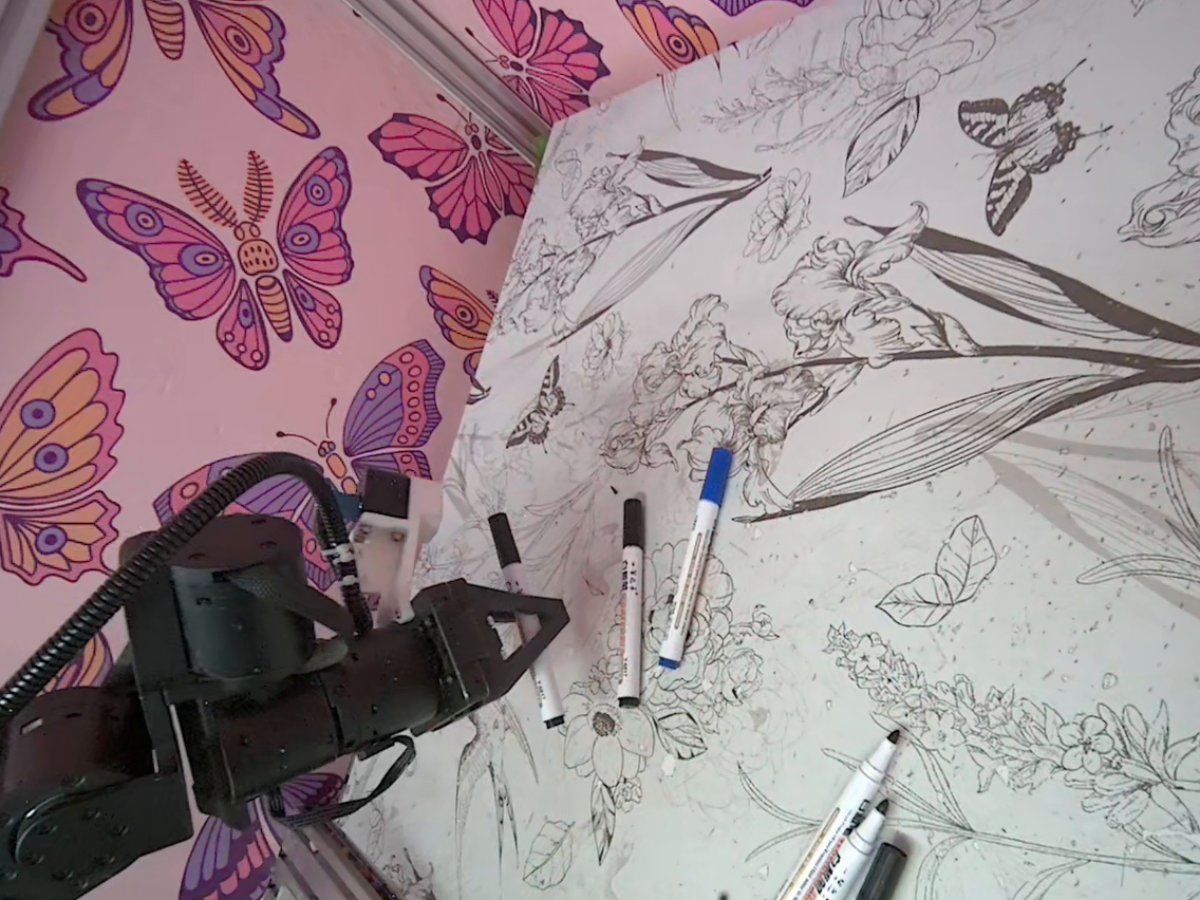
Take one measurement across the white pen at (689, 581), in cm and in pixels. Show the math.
Real span ≈ 13.7 cm
Edges: (667, 667), (725, 448)
Span in the image = sqrt((725 - 667)^2 + (667 - 448)^2) = 227 px
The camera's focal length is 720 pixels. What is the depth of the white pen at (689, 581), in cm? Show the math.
Depth = focal length * real span / span in the image = 720 * 13.7 / 227 = 43.5 cm
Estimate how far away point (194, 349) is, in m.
0.621
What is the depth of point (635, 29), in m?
0.631
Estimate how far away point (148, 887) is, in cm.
65.2
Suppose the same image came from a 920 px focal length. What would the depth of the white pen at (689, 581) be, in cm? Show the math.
Depth = focal length * real span / span in the image = 920 * 13.7 / 227 = 55.5 cm
